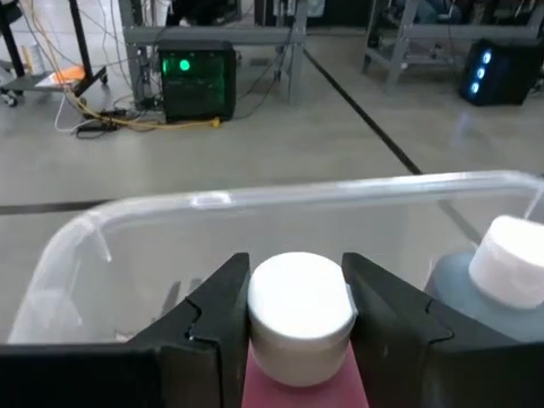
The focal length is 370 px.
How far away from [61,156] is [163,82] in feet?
2.798

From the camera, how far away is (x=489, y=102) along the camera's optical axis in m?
3.293

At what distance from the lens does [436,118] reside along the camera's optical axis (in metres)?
3.031

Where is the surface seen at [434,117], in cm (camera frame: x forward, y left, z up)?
(305.1, -134.3, 71.7)

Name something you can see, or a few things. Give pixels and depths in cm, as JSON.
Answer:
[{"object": "small dark bottle", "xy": [491, 297], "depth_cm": 13.2}, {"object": "white cap", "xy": [295, 272], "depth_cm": 9.3}]

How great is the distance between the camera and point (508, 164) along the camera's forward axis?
244.1 cm

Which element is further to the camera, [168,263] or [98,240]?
[168,263]

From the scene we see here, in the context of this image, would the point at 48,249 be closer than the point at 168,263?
Yes

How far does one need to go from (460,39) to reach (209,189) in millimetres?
2624

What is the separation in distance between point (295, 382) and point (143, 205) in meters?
0.104

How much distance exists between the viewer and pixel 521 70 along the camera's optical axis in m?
3.137

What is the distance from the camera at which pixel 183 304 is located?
0.072 m

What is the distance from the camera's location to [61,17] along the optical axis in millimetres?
3127

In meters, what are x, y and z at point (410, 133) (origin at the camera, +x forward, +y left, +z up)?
(2.760, -1.037, 0.530)

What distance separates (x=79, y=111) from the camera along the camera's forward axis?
2693 mm

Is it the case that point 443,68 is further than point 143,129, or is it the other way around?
point 443,68

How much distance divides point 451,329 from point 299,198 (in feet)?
0.383

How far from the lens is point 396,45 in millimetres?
3195
